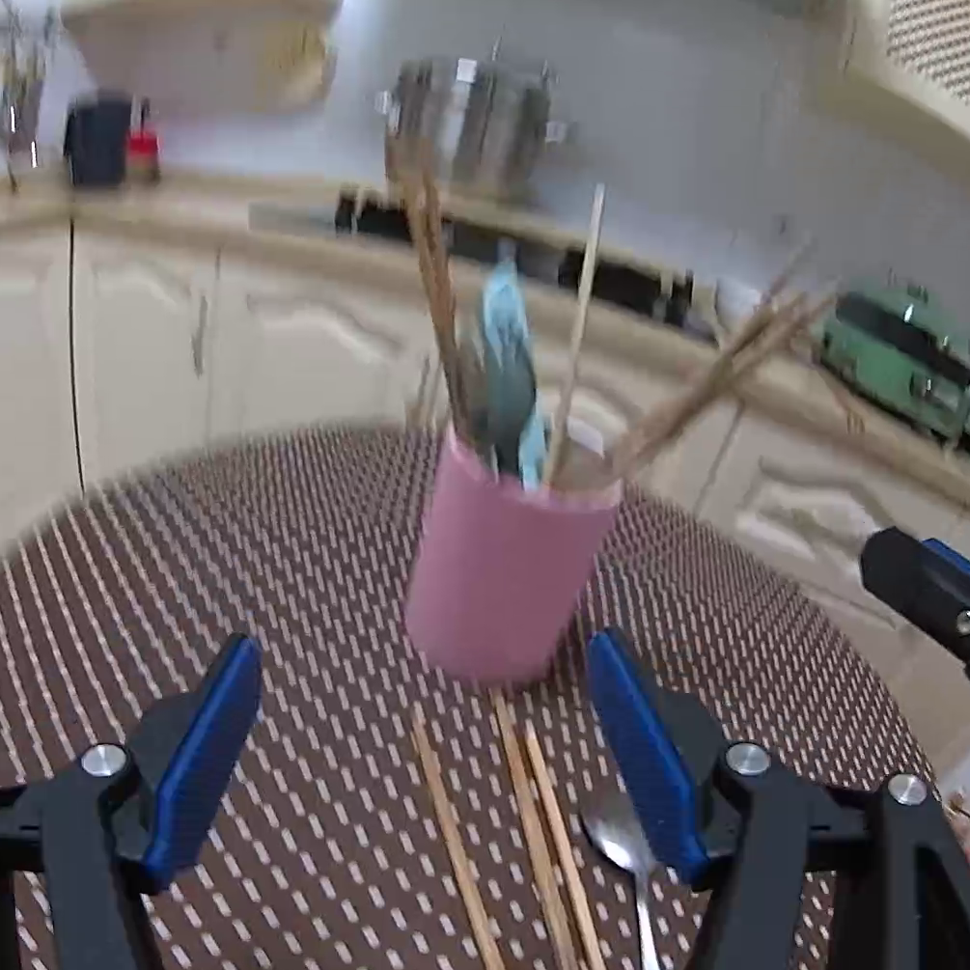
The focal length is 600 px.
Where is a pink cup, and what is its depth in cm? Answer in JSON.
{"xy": [505, 560], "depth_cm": 23.8}
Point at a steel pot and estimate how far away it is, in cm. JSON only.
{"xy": [478, 120], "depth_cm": 84.4}
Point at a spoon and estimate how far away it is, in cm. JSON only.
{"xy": [612, 825], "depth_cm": 21.3}
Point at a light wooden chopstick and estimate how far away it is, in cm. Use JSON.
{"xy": [489, 952], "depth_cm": 16.2}
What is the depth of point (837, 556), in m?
0.707
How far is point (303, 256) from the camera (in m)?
0.812
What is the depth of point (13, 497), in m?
1.067
